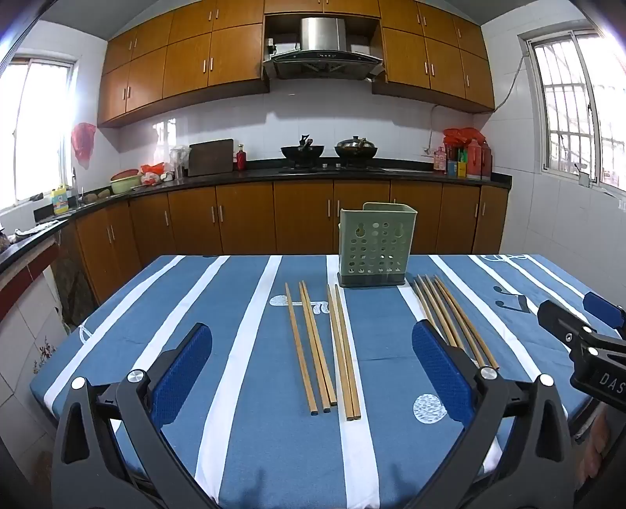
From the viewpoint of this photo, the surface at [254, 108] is 1.8m away.
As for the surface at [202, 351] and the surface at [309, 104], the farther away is the surface at [309, 104].
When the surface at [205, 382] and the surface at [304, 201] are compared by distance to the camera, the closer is the surface at [205, 382].
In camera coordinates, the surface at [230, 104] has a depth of 1.7m.
